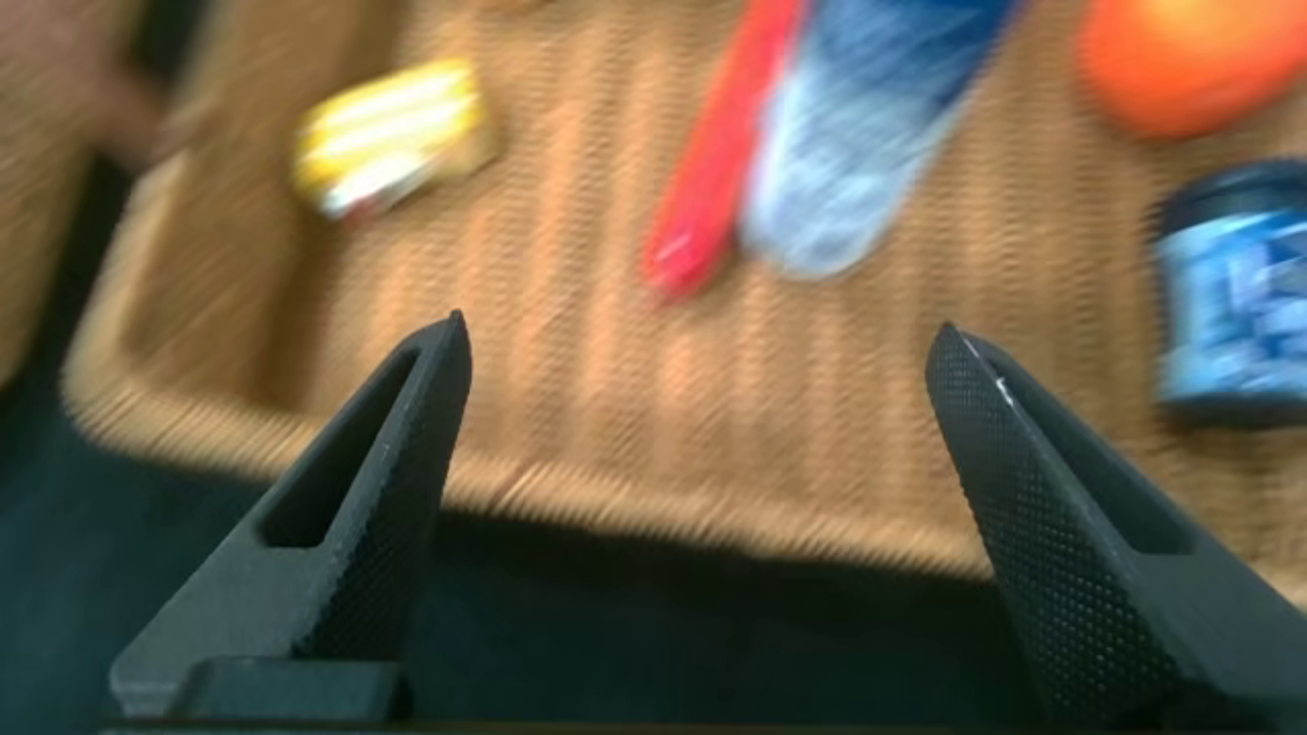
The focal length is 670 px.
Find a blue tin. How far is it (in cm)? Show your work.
Position in the image: (1232, 288)
Endpoints: (1230, 172), (1230, 421)
Size in the image = 421 − 172 = 249 px
Physical size ≈ 8.2 cm
Distance from the camera = focal length × physical size ÷ size in the image = 670 × 8.2 ÷ 249 = 22.1 cm
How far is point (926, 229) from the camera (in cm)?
26.7
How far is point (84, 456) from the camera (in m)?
0.254
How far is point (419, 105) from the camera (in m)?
0.252
